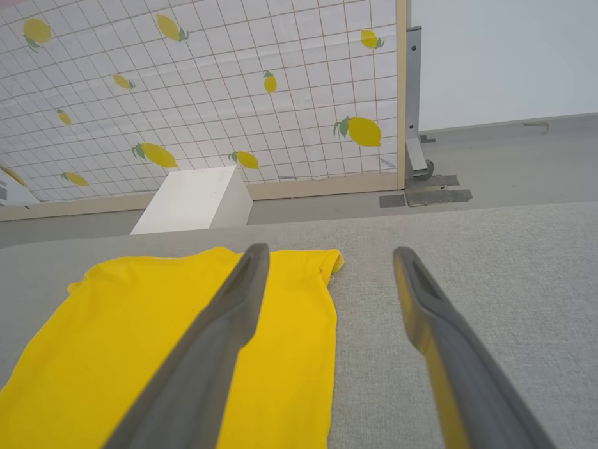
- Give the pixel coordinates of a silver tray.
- Not in the image.
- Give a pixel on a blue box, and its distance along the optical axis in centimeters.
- Blue box not found.
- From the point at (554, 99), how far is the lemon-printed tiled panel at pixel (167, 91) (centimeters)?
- About 101 cm.
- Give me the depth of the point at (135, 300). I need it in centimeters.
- About 35 cm.
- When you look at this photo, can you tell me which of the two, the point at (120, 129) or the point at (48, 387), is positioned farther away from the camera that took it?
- The point at (120, 129).
